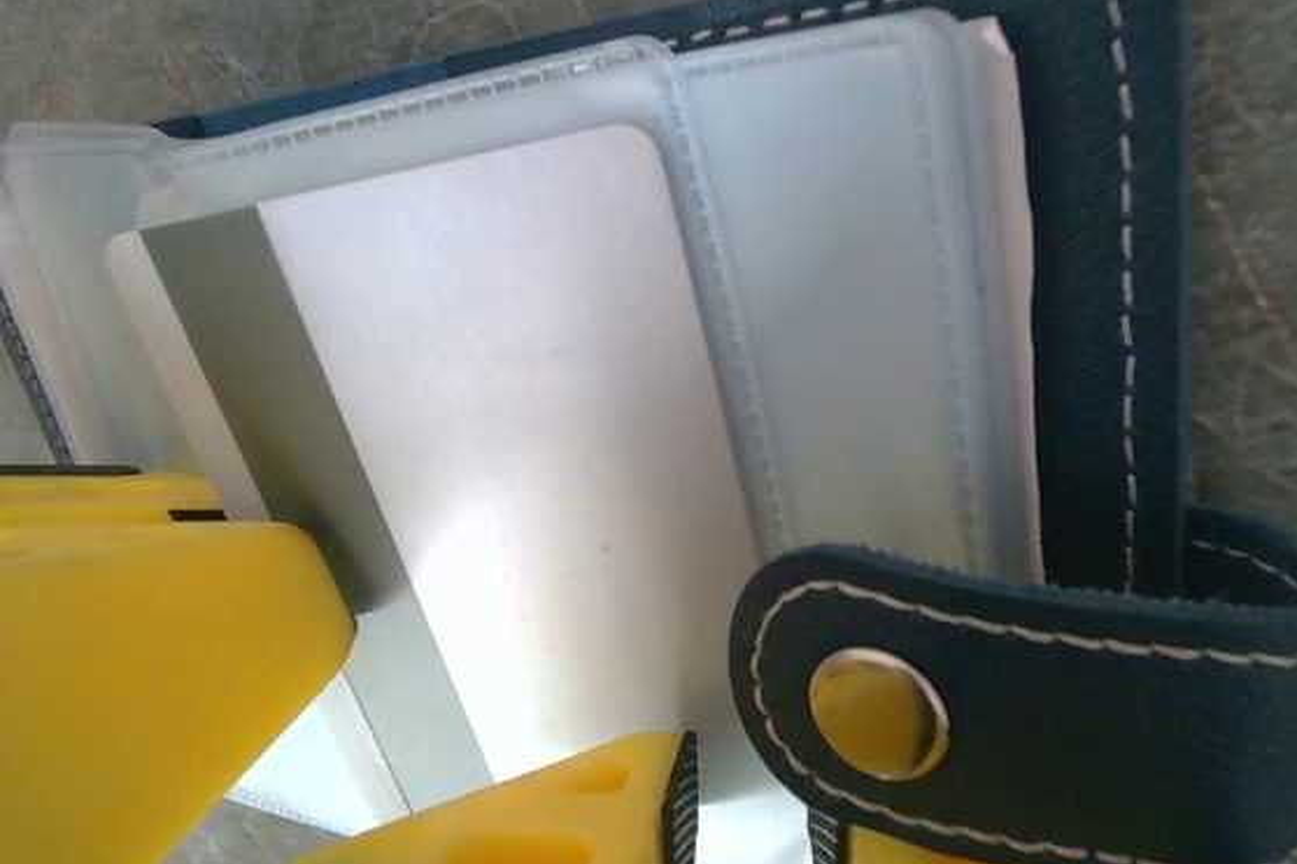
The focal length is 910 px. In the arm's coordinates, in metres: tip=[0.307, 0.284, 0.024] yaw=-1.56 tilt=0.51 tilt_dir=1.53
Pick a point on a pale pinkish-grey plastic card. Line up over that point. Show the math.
Pale pinkish-grey plastic card: pixel (513, 436)
Spot straight below the gripper: (758, 770)
Gap right in the picture ≈ -0.021 m
Gap up in the picture ≈ 0.036 m
Picture right, in the arm's axes = (cos(yaw), sin(yaw)) = (cos(-1.56), sin(-1.56)) = (0.011, -1.000)
Picture up, in the arm's axes = (-sin(yaw), cos(yaw)) = (1.000, 0.011)
Move = gap right · picture right + gap up · picture up = -0.021 · (0.011, -1.000) + 0.036 · (1.000, 0.011) = (0.036, 0.021) m
New position = tip + move = (0.307, 0.284) + (0.036, 0.021) = (0.343, 0.305) m
Distance to move = √(0.036² + 0.021²) = 0.042 m
Lined up before moving (within 0.02 m)? 0.042 ≥ 0.02, so no
